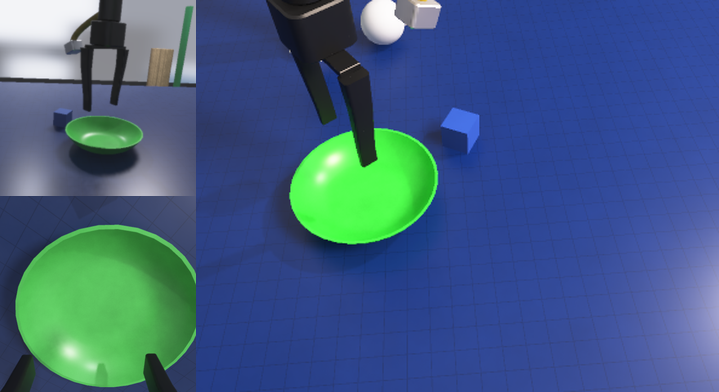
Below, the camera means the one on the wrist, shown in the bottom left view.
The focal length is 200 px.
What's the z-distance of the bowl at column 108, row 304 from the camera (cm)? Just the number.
20.6

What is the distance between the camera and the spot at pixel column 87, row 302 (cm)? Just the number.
20.5

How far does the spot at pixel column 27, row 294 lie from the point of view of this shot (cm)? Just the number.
17.4

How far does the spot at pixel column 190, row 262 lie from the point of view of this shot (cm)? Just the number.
19.1

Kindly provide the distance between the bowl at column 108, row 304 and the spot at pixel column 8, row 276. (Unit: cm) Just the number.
10.7

